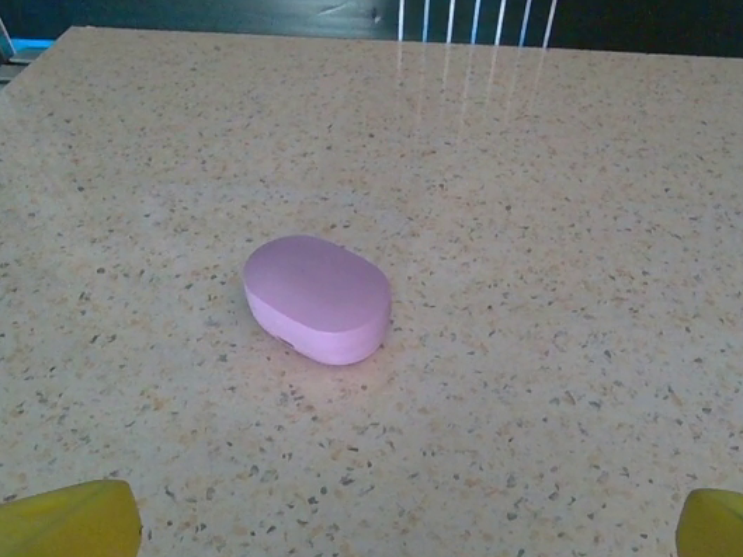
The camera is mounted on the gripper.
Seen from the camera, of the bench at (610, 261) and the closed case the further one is the bench.
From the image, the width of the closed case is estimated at 6.0cm.
